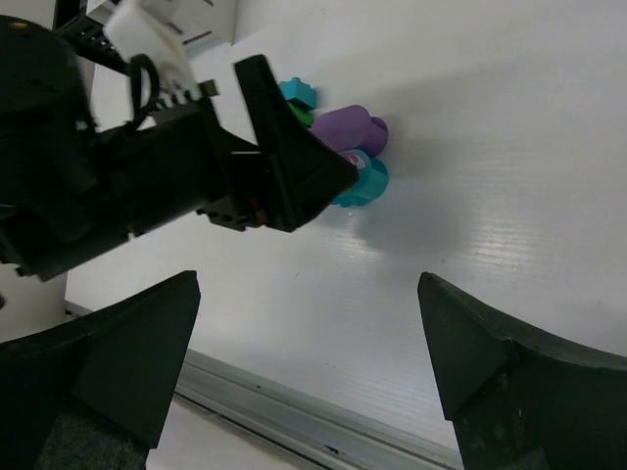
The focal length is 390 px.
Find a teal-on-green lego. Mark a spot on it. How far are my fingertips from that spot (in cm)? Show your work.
Where the fingertips would meet: at (306, 281), depth: about 14.9 cm
Teal-on-green lego: at (297, 92), depth: about 36.4 cm
Forward = object depth - fingertip depth = 36.4 - 14.9 = 21.5 cm
Right of the fingertips: about -1.8 cm
Down from the fingertips: about -15.2 cm
Total distance = sqrt(forward^2 + right^2 + down^2) = sqrt(21.5^2 + (-1.8)^2 + (-15.2)^2) = 26.4 cm
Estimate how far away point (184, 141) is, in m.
0.214
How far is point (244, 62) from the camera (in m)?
0.199
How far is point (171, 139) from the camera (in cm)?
20.9
